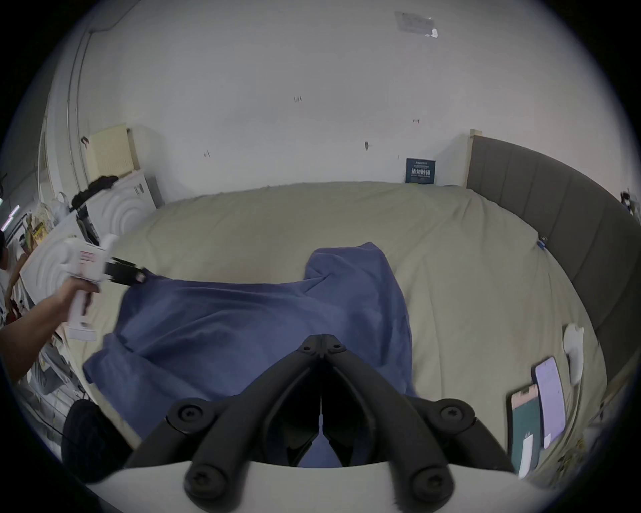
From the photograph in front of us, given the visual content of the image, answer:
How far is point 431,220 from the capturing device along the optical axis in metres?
0.499

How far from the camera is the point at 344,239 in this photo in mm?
465

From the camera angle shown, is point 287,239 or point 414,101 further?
point 414,101

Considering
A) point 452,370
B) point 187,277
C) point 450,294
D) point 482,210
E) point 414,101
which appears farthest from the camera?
point 414,101

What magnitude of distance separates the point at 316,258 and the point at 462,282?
0.996 feet

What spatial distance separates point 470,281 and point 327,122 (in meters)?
0.946

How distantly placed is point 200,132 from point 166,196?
66.8 centimetres

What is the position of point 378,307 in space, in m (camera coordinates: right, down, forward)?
(0.087, 0.076, 0.271)

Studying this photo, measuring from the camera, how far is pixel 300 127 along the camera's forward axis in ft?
2.792

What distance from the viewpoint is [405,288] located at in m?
0.321

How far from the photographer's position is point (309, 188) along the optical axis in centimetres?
86.6

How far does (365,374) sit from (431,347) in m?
0.232

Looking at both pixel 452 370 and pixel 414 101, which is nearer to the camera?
pixel 452 370

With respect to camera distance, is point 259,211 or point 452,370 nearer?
point 452,370

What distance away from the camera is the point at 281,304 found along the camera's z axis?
29.0 centimetres

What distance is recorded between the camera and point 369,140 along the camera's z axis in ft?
2.811

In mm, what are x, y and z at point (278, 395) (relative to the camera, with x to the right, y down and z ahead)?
(-15, 51, 57)

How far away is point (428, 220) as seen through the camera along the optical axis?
0.502 metres

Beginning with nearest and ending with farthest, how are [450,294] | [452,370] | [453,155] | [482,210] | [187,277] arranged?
[452,370] → [450,294] → [187,277] → [482,210] → [453,155]

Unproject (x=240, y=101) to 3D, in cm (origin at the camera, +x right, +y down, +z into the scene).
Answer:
(-44.9, -87.2, 76.4)

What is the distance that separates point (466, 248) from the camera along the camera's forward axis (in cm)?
38.0

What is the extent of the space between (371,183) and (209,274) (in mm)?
801

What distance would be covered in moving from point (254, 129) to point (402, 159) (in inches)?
33.01
